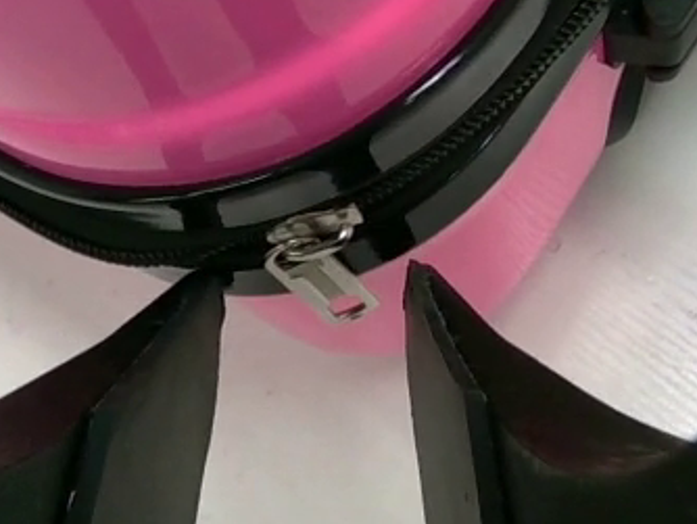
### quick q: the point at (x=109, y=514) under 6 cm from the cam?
no

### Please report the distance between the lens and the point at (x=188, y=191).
12.7 cm

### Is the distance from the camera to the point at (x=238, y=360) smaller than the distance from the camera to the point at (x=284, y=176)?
no

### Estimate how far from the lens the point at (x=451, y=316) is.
11.7 cm

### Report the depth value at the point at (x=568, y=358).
23.5 cm

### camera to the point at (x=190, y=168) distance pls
12.4 cm

